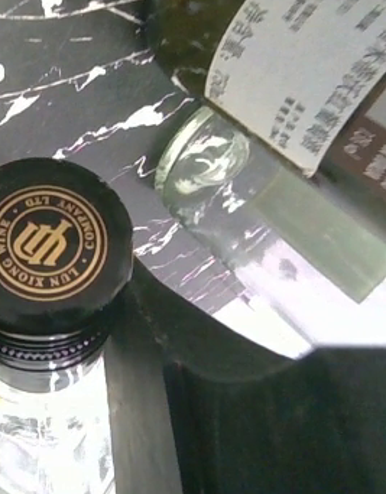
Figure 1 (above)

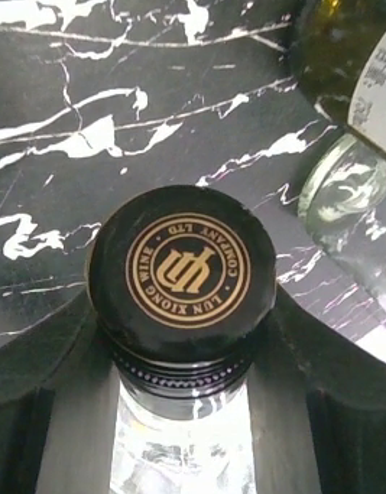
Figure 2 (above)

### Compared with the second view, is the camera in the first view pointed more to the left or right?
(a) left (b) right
b

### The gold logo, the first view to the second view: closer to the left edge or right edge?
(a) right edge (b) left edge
a

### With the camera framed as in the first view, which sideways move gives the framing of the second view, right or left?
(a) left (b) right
a

